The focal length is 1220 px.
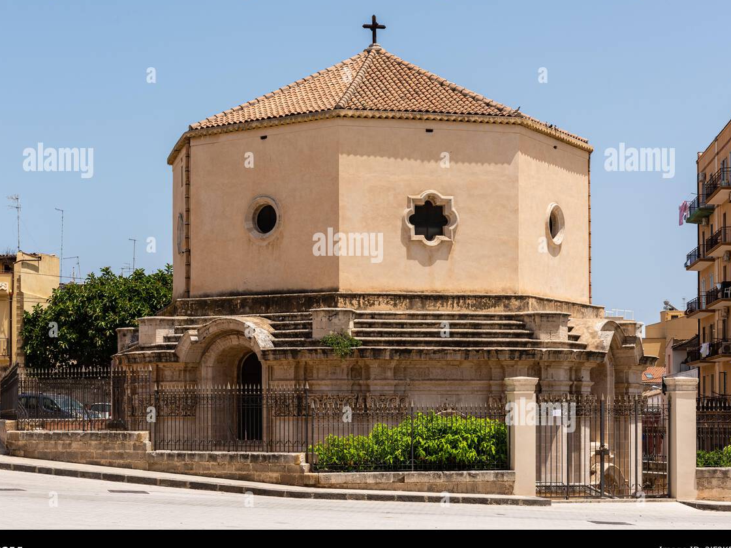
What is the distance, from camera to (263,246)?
27.9 m

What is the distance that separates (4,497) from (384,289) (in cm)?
1029

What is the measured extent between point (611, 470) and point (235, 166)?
11.0m

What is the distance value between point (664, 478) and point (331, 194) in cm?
943

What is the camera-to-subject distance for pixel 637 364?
2912cm

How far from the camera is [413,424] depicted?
23.0 metres

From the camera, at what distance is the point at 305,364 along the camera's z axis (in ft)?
83.1

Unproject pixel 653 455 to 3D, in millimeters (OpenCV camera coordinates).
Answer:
(6448, 4068, 27450)

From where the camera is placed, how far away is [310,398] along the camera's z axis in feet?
81.2

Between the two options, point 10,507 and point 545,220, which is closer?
point 10,507

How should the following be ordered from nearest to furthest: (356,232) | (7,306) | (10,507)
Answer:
(10,507), (356,232), (7,306)

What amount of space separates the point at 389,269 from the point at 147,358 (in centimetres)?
571

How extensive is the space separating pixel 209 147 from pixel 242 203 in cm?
171

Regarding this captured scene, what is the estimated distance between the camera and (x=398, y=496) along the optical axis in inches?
852

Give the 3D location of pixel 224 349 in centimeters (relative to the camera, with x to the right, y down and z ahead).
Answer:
(-305, 164, 2649)

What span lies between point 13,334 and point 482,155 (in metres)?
32.2

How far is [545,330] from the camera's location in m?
26.1

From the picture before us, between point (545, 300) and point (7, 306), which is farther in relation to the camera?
point (7, 306)

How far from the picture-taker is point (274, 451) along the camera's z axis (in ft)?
79.8

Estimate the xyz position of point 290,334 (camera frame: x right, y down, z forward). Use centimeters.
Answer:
(-158, 129, 2587)

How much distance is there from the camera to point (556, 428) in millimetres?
25352

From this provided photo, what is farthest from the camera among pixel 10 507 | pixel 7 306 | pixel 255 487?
pixel 7 306
